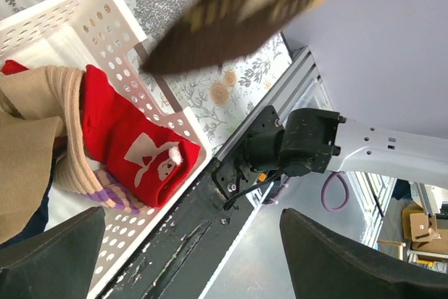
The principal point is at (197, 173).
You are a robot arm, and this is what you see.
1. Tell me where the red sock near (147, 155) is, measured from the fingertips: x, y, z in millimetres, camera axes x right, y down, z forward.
(-52, -38, 193)
